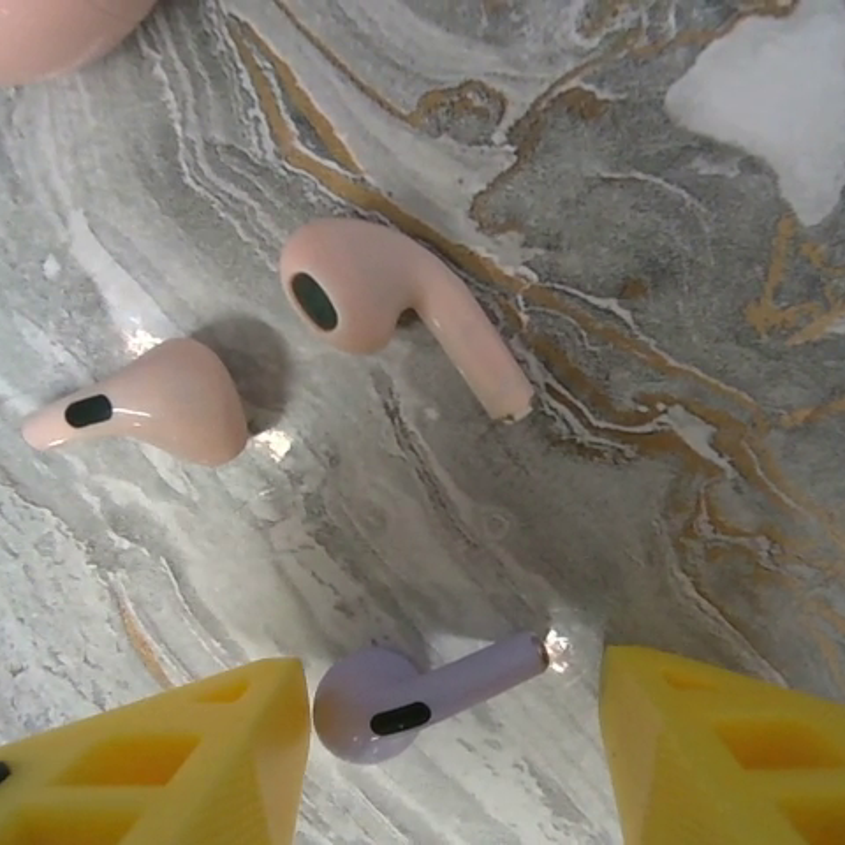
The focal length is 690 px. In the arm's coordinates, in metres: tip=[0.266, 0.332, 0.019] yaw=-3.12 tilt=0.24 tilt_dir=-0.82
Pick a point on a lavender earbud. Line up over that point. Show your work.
Lavender earbud: at (418, 694)
Going straight down, the gripper lands at: (453, 683)
Gap right in the image ≈ -0.004 m
Gap up in the image ≈ 0.003 m
Image right, in the arm's axes = (cos(yaw), sin(yaw)) = (cos(-3.12), sin(-3.12)) = (-1.000, -0.022)
Image up, in the arm's axes = (-sin(yaw), cos(yaw)) = (0.022, -1.000)
Move = gap right × image right + gap up × image up = -0.004 × (-1.000, -0.022) + 0.003 × (0.022, -1.000) = (0.004, -0.003) m
New position = tip + move = (0.266, 0.332) + (0.004, -0.003) = (0.270, 0.329) m
Distance to move = √(0.004² + (-0.003)²) = 0.005 m
Lined up already (within 0.02 m)? 0.005 < 0.02, so yes
